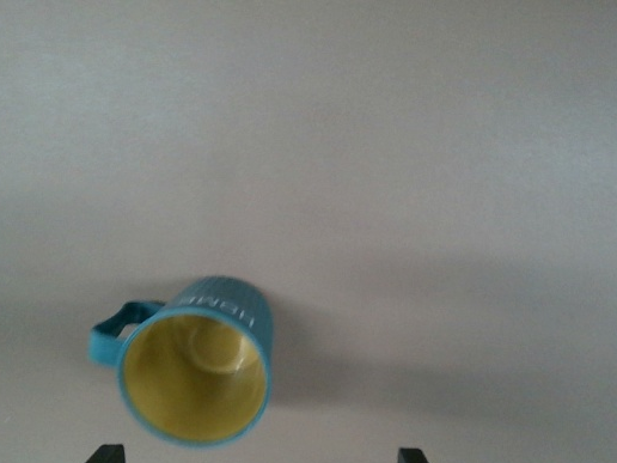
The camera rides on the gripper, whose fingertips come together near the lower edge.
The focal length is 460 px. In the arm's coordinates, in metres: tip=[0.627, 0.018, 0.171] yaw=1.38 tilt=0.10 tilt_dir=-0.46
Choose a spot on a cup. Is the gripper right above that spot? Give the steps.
Cup: pixel (201, 363)
Spot straight below the gripper: (284, 319)
Gap right in the image ≈ -0.062 m
Gap up in the image ≈ -0.032 m
Image right, in the arm's axes = (cos(yaw), sin(yaw)) = (cos(1.38), sin(1.38)) = (0.190, 0.982)
Image up, in the arm's axes = (-sin(yaw), cos(yaw)) = (-0.982, 0.190)
Move = gap right * image right + gap up * image up = -0.062 * (0.190, 0.982) + (-0.032) * (-0.982, 0.190) = (0.020, -0.067) m
Goal = tip + move = (0.627, 0.018) + (0.020, -0.067) = (0.647, -0.049) m
Distance to move = sqrt(0.020^2 + (-0.067)^2) = 0.070 m
Lined up (within 0.02 m)? 0.070 >= 0.02, so no
